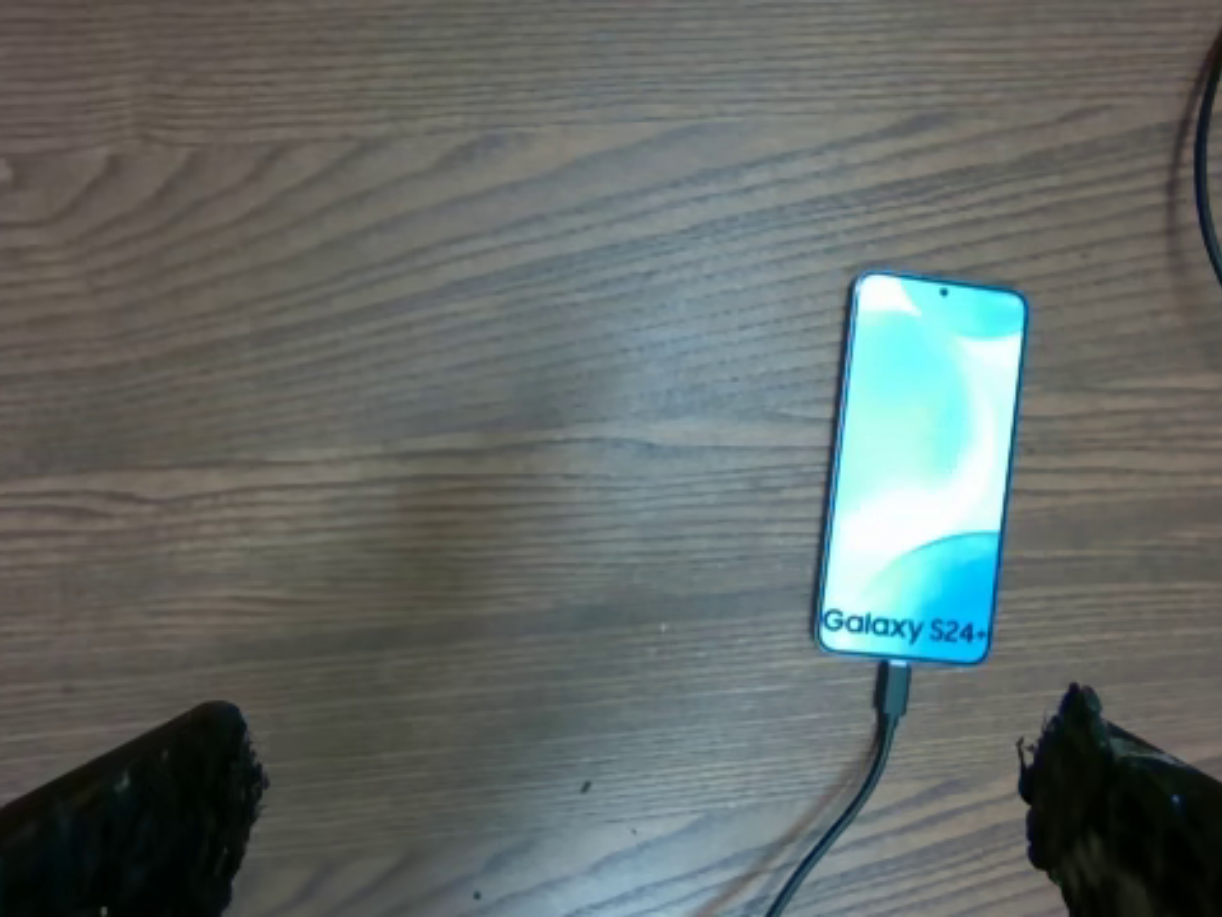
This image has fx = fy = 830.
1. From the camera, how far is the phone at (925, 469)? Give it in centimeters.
34.1 centimeters.
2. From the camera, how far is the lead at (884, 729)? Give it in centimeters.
34.3 centimeters.
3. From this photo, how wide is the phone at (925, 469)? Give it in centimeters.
7.4 centimeters.
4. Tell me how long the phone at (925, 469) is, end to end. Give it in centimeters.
15.6 centimeters.
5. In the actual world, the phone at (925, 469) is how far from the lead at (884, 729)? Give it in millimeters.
109 millimeters.
